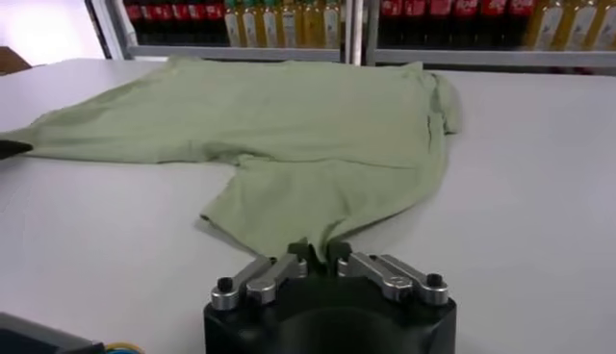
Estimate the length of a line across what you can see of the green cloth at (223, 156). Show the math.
Physical span ≈ 50.0 cm
Opposite edges: (30, 152), (444, 162)
Apparent span = √((444 - 30)² + (162 - 152)²) = 414 px
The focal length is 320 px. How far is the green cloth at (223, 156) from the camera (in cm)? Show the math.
Distance = focal length · physical span / apparent span = 320 · 50.0 / 414 = 38.6 cm
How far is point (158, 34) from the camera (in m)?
1.247
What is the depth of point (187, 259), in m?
0.251
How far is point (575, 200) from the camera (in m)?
0.288
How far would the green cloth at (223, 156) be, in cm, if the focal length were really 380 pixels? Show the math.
Distance = focal length · physical span / apparent span = 380 · 50.0 / 414 = 45.9 cm
